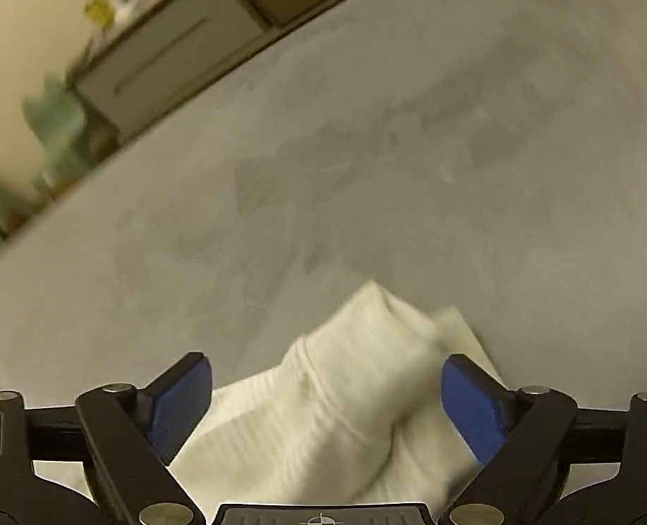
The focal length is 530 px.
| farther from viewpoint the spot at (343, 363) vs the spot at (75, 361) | the spot at (75, 361) |
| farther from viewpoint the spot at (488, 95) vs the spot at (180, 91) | the spot at (180, 91) |
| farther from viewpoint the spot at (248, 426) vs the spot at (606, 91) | the spot at (606, 91) |
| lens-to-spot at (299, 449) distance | 0.16 m |
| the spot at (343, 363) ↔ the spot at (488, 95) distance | 0.18 m |
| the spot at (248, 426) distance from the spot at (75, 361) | 0.27 m |
